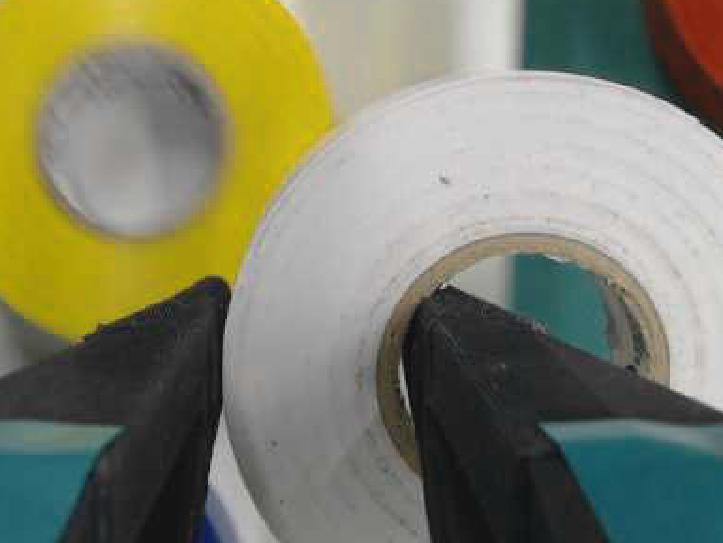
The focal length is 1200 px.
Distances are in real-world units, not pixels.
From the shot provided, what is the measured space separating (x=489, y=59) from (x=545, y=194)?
0.075 metres

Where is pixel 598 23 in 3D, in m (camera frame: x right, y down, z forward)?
(0.046, -0.049, 0.237)

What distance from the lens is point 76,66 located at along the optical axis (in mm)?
216

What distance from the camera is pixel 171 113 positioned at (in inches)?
9.10

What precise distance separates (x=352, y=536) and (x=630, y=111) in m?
0.054

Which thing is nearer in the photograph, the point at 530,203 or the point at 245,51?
the point at 530,203

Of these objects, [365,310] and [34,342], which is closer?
[365,310]

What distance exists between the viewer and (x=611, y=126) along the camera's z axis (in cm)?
12.5

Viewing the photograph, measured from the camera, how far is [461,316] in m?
0.115

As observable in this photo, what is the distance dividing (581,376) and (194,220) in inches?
4.98

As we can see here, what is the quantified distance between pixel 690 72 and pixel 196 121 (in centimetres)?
9.2

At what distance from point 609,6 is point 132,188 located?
0.328ft

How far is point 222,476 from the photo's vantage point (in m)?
0.229

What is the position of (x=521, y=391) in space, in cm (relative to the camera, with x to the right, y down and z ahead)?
(1.2, 0.9, 9.2)

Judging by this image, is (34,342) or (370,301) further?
(34,342)

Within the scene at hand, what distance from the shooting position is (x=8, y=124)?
21.4 centimetres

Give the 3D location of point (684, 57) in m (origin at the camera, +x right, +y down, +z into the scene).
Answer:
(0.059, -0.039, 0.224)

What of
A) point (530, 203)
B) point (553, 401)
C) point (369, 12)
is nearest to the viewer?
point (553, 401)

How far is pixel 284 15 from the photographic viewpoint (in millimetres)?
216

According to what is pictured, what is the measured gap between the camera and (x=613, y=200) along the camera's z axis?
0.413 feet

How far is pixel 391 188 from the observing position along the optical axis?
4.92 inches

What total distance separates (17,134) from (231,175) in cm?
4.0

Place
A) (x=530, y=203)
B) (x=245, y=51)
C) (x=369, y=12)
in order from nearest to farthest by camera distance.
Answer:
1. (x=530, y=203)
2. (x=245, y=51)
3. (x=369, y=12)
